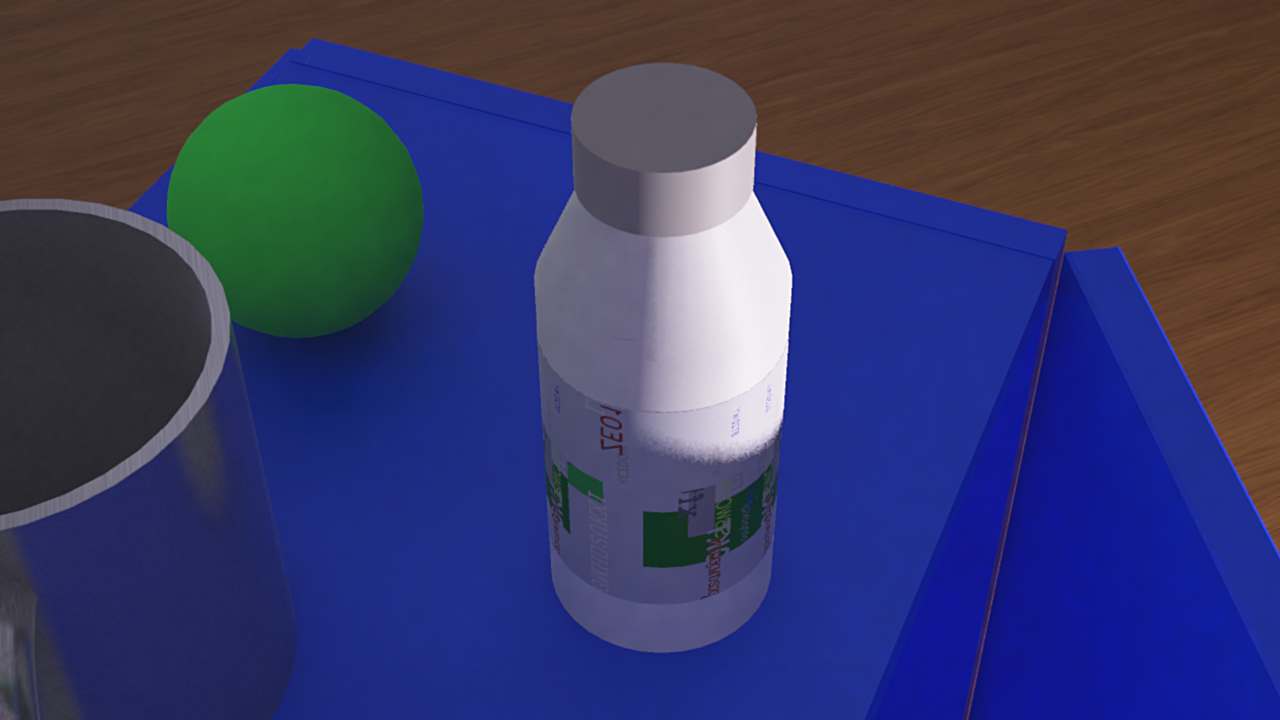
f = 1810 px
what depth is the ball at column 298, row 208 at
38.1cm
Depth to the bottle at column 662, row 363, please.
30.0cm
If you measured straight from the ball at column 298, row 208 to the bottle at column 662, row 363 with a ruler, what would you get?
11.5cm
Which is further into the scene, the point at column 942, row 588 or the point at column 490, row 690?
The point at column 942, row 588
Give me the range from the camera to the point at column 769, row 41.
153.8cm
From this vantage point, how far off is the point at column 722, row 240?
29.6cm
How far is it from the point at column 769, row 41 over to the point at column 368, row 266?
118.5cm
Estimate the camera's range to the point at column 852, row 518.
37.9cm
